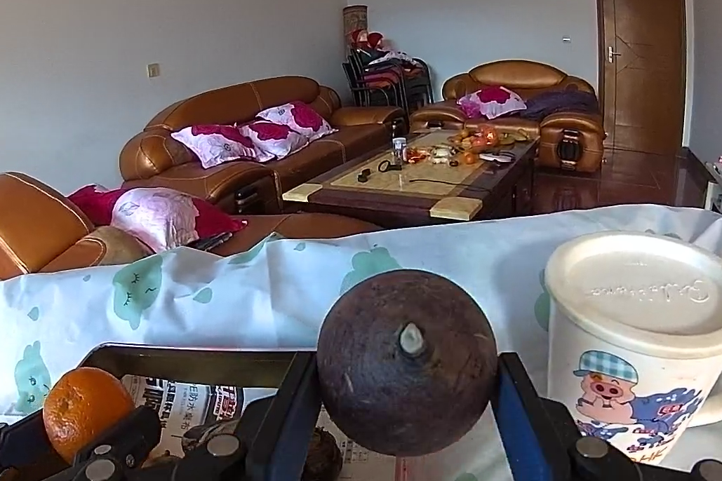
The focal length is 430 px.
With a barrier placed midway between the pig cartoon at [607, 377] and the dark purple round fruit at [404, 349], which side of it in the image, left or right, would the arm reach to grab the pig cartoon? Right.
Which direction, left or right, would you tug the pig cartoon to get it nearer the middle of the image? Left.
In a left-right flipped copy of this picture, which side would the white mug be on relative to the dark purple round fruit at [404, 349], left or right? Left.
To bring the camera into contact with one of the dark purple round fruit at [404, 349] or the pig cartoon, which needs more travel? The pig cartoon.
If a photographer sorted just the dark purple round fruit at [404, 349] and the pig cartoon into near and far layers, would the pig cartoon go in the background or the foreground? The background.
In an unaltered print of this photo, which half, right or left, should you tell a friend to check for the white mug? Right.
